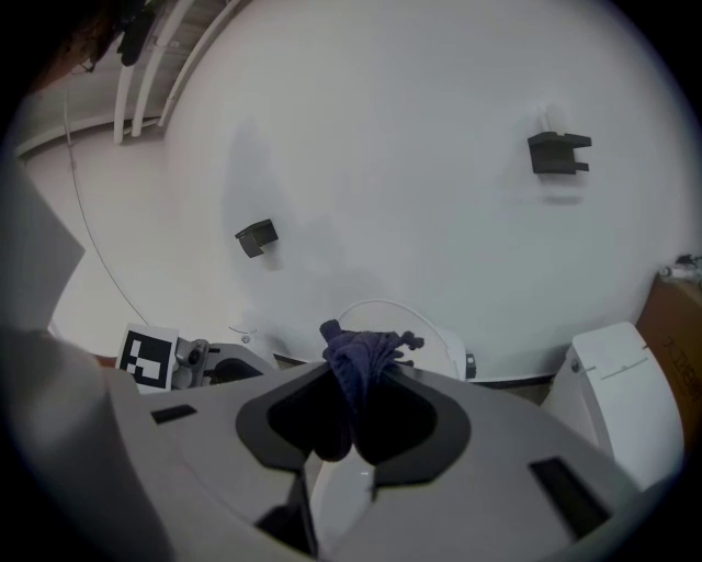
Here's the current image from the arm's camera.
Please identify which of the bunched cloth seen at <361, 357> and the surface at <240, 260> is nearest the camera.
Answer:
bunched cloth seen at <361, 357>
The surface at <412, 227> is how far from the camera in metres? Digits only.
Answer:
0.489
Depth estimate for the surface at <330, 163>, please. Measure in metres. Digits only.
Answer:
0.479
Estimate depth: the surface at <306, 339>. Measure in metres. Digits only.
Answer:
1.023
How far off is the surface at <297, 134> from whoever took this picture in metres? Digits only.
Answer:
0.460
